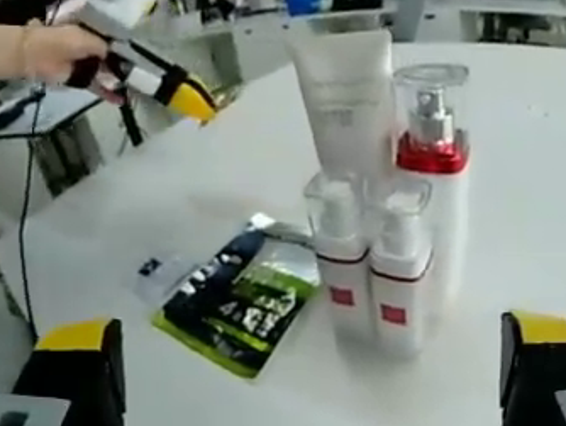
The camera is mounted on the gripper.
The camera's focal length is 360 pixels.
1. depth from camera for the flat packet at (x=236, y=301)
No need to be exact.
Roughly 29 centimeters.
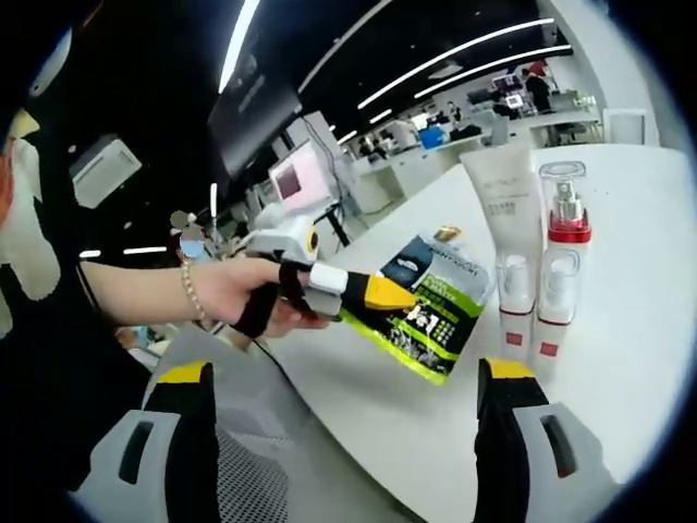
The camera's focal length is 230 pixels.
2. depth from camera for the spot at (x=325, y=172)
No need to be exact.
Roughly 73 centimeters.
